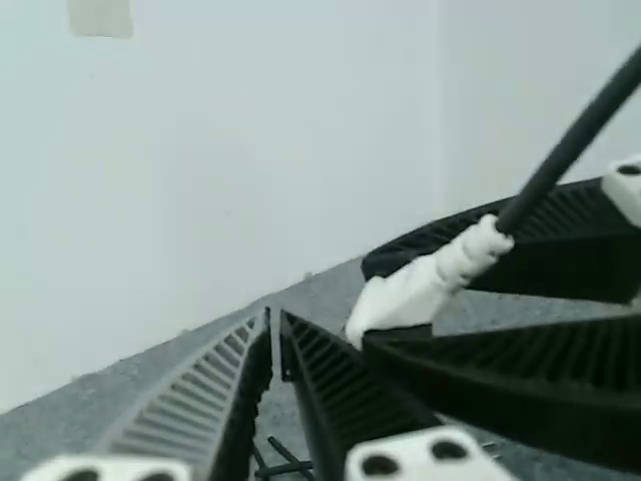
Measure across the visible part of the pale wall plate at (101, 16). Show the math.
True size ≈ 5.8 cm
Edges: (68, 19), (132, 19)
Size in pixels = 132 - 68 = 64 px
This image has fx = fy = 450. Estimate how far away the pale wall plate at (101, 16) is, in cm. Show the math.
Depth = focal length × true size / size in pixels = 450 × 5.8 / 64 = 40.8 cm
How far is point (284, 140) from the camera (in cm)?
59.3
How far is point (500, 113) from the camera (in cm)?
68.3
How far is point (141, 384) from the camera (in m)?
0.462
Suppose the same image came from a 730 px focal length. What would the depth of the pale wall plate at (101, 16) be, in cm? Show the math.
Depth = focal length × true size / size in pixels = 730 × 5.8 / 64 = 66.2 cm
